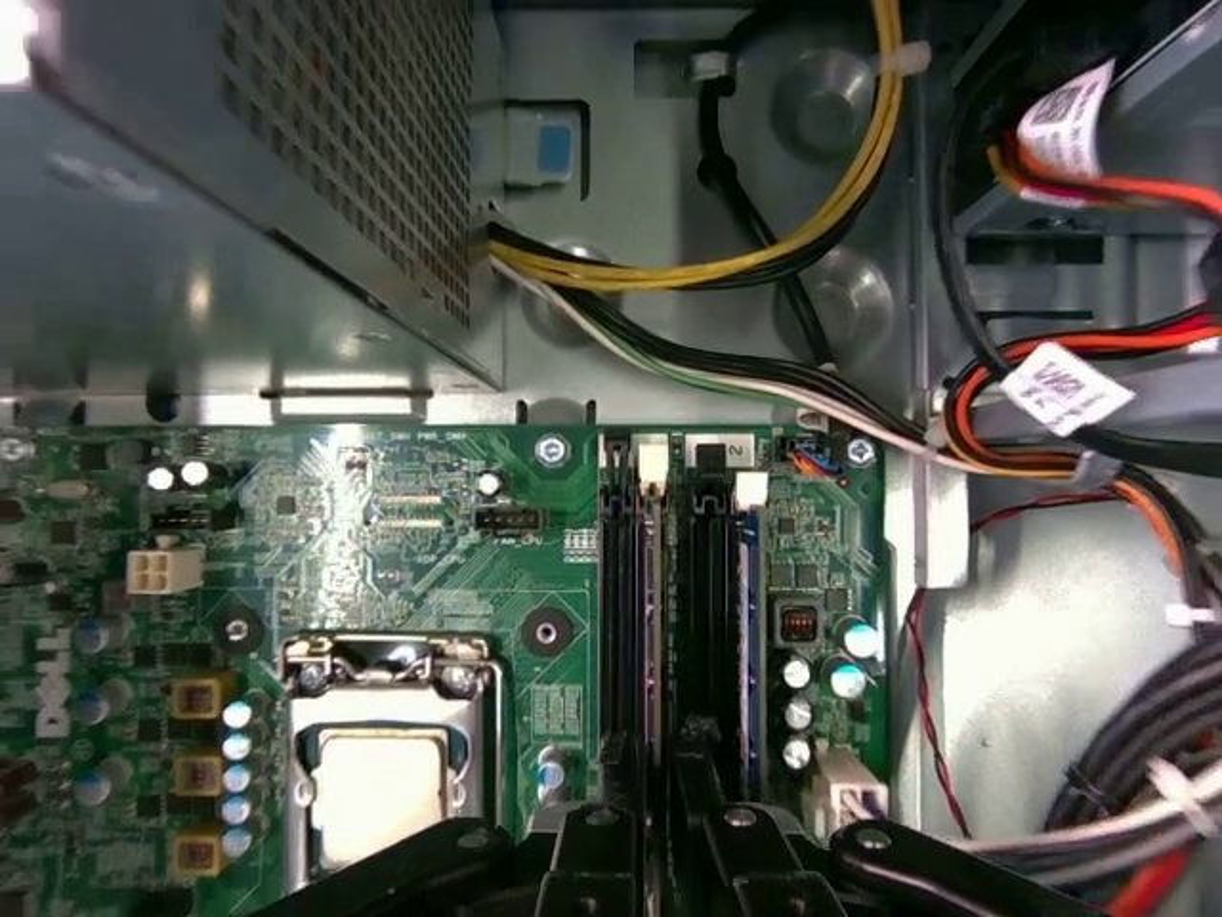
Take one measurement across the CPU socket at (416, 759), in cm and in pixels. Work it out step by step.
Actual size ≈ 5.0 cm
Opposite edges: (289, 762), (503, 757)
Apparent size = √((503 - 289)² + (762 - 757)²) = 214 px
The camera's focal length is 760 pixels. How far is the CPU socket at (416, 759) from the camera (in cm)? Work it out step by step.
Distance = focal length · actual size / apparent size = 760 · 5.0 / 214 = 17.8 cm
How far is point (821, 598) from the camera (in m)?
0.176
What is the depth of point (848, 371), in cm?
18.7
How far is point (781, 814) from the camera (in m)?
0.114
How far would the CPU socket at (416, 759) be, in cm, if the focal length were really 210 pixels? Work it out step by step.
Distance = focal length · actual size / apparent size = 210 · 5.0 / 214 = 4.9 cm
